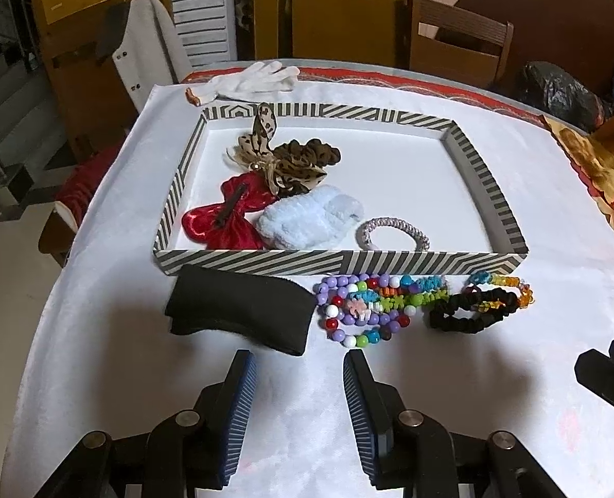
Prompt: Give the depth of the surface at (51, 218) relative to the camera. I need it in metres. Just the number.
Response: 0.729

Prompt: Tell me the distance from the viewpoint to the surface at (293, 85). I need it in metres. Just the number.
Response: 0.453

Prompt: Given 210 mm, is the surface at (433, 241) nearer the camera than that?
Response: No.

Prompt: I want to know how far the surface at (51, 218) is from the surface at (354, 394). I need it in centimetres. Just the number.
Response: 102.6

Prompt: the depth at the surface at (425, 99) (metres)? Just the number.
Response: 0.486

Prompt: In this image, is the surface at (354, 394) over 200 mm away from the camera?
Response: No.

